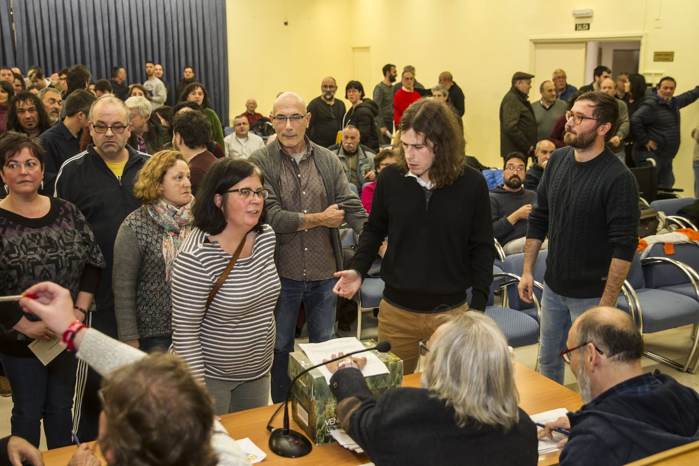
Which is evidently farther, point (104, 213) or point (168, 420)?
point (104, 213)

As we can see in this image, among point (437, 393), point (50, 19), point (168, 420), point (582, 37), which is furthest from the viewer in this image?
point (50, 19)

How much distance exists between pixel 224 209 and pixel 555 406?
1.37m

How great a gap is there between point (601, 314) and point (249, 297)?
3.76 feet

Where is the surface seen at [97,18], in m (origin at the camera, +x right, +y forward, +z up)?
(-4.46, 11.70, 3.79)

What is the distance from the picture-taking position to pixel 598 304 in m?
2.93

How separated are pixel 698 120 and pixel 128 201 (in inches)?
306

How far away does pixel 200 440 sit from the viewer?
1.19 m

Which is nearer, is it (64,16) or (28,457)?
(28,457)

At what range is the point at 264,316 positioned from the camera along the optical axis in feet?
7.87

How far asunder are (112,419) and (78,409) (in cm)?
185

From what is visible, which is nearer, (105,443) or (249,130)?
(105,443)

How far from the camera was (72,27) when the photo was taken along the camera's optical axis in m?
11.6

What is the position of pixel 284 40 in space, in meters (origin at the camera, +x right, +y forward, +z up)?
(-1.32, 13.42, 3.91)

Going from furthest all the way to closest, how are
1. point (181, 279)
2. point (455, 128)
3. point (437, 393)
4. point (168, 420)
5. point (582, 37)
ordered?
1. point (582, 37)
2. point (455, 128)
3. point (181, 279)
4. point (437, 393)
5. point (168, 420)

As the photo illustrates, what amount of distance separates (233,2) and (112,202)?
10.9 meters

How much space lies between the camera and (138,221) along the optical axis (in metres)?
2.69

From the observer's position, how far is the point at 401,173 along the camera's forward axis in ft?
8.78

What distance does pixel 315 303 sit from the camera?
130 inches

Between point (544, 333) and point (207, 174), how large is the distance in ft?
6.00

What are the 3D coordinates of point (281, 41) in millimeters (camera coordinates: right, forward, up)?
(-1367, 13398, 3869)

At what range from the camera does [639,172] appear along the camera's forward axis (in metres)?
6.55

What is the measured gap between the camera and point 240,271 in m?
2.29
